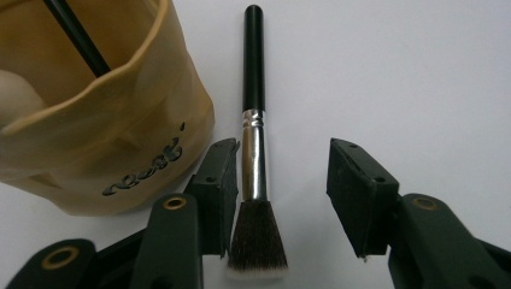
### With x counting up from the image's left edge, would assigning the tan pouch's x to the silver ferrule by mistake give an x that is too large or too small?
too small

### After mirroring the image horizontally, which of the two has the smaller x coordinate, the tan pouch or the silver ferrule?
the silver ferrule

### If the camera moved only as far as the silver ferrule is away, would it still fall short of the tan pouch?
no

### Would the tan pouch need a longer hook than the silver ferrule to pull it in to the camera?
no

